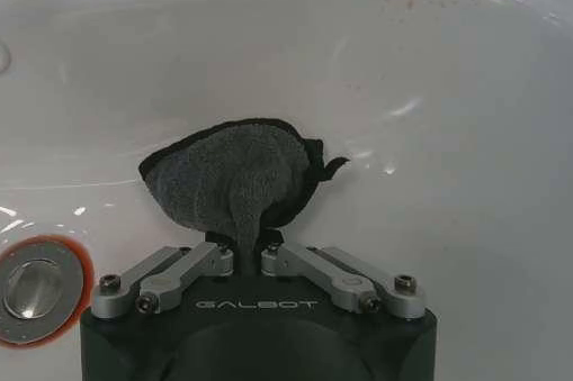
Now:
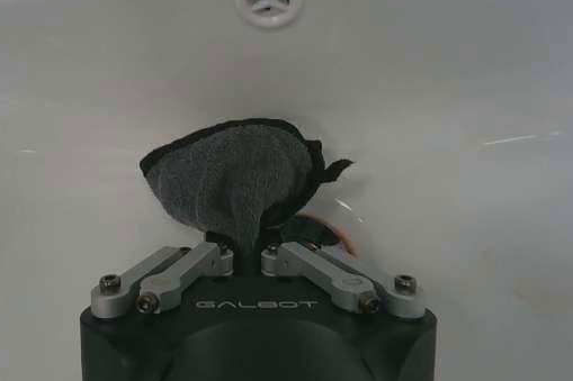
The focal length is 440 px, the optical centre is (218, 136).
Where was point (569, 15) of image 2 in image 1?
[216, 71]
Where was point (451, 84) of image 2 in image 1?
[157, 124]
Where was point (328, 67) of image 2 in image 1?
[49, 109]
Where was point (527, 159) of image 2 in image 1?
hidden
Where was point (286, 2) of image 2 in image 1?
out of view
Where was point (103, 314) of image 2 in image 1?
on the gripper
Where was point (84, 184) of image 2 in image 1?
out of view
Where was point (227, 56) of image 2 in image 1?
out of view
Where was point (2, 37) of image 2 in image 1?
out of view
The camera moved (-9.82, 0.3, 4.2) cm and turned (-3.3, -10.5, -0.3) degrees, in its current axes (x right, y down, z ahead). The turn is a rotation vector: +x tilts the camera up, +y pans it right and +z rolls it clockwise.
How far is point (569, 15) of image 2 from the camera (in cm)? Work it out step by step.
Match in image 1: (216, 71)
Lens distortion: too large to triangulate
Depth by eye ≈ 16.9 cm
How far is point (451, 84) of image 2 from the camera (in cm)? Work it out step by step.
Match in image 1: (157, 124)
Lens distortion: small
With the camera's turn undone = (157, 124) rotated by (3.3, 10.5, 0.3) degrees = (238, 99)
Shift in x = 238 - 451 = -213 px
Pixels from centre = 238 - 218 = 20 px
Depth = (focal length × move right - pixels from centre × move ahead) / shift = (440 × (-9.82) - 20 × 4.2) / (-213) = (-4320.8 - 84) / (-213) = -4404.8 / (-213) = 20.7 cm
